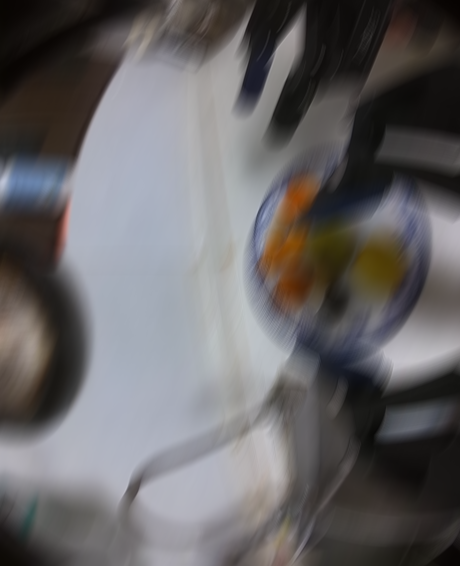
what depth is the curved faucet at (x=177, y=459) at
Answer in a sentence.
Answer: From the viewpoint of this photo, the curved faucet at (x=177, y=459) is 150 mm away.
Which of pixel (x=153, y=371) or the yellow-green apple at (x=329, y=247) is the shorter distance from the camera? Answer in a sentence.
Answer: Between pixel (x=153, y=371) and the yellow-green apple at (x=329, y=247), the one that comes first in depth is the yellow-green apple at (x=329, y=247).
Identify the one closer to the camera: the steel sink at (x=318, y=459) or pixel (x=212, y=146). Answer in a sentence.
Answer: Of the steel sink at (x=318, y=459) and pixel (x=212, y=146), nearest the camera position is the steel sink at (x=318, y=459).
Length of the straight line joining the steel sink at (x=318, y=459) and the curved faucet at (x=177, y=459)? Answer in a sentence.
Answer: The direct distance between the steel sink at (x=318, y=459) and the curved faucet at (x=177, y=459) works out to 231 mm.
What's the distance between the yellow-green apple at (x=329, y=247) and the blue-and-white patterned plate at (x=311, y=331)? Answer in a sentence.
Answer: Measured point to point, the yellow-green apple at (x=329, y=247) and the blue-and-white patterned plate at (x=311, y=331) are 101 mm apart.
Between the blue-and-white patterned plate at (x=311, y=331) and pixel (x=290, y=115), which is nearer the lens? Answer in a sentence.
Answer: Looking at pixel (x=290, y=115) and the blue-and-white patterned plate at (x=311, y=331), what sits nearer the lens is pixel (x=290, y=115).
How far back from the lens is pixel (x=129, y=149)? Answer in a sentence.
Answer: Along the camera's viewing axis, pixel (x=129, y=149) is 266 mm out.
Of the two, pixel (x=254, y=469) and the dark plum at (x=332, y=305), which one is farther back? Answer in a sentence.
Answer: Ranking pixel (x=254, y=469) and the dark plum at (x=332, y=305) by depth, the farther comes out as pixel (x=254, y=469).
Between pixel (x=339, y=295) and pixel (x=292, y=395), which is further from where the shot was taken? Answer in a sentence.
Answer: Between pixel (x=292, y=395) and pixel (x=339, y=295), the object deeper in the scene is pixel (x=292, y=395).
